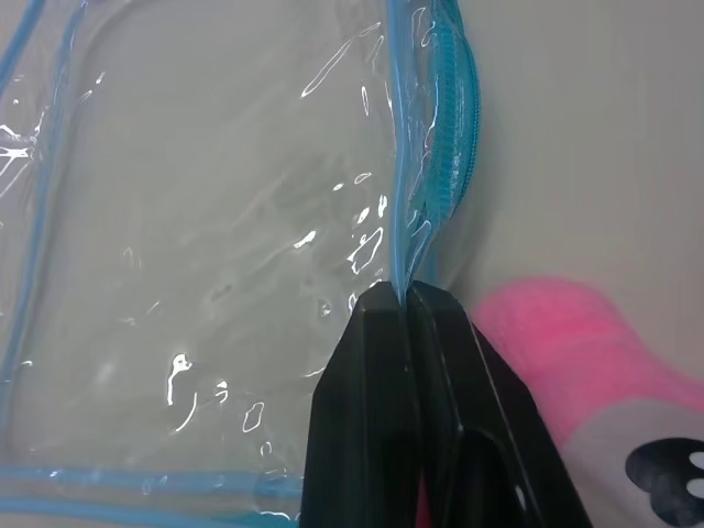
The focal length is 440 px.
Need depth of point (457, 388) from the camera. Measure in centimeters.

Approx. 6 cm.

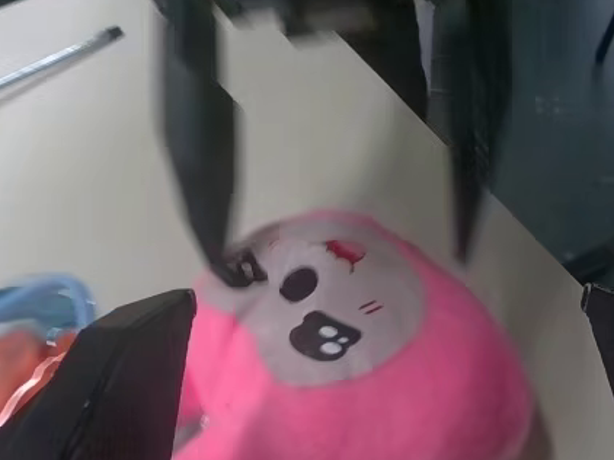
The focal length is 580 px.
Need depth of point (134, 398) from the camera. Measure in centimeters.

Approx. 7 cm.

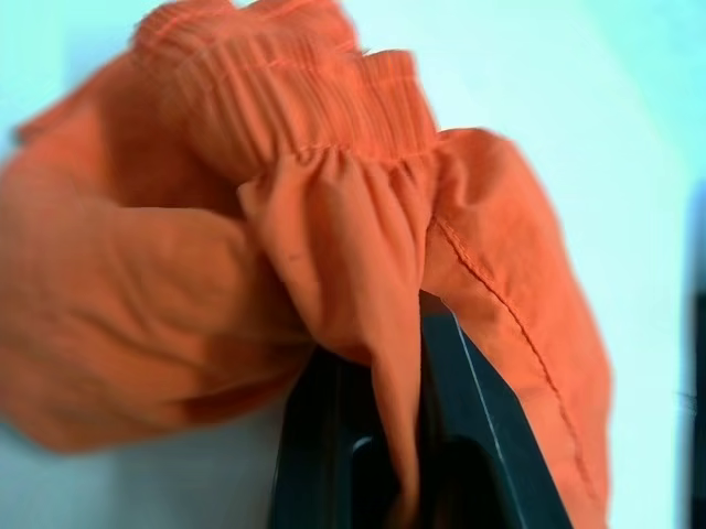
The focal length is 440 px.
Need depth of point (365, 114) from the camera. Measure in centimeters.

Approx. 9 cm.

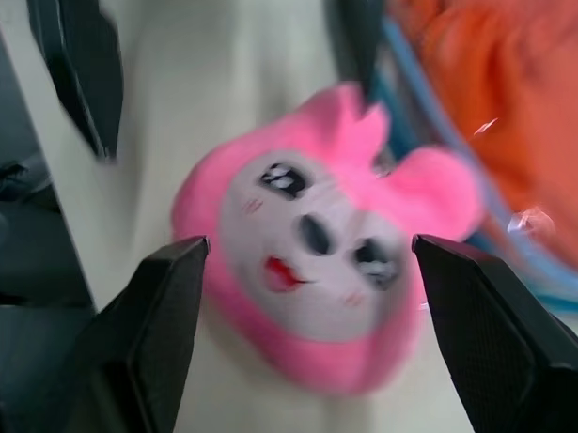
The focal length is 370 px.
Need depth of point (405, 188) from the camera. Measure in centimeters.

Approx. 14 cm.

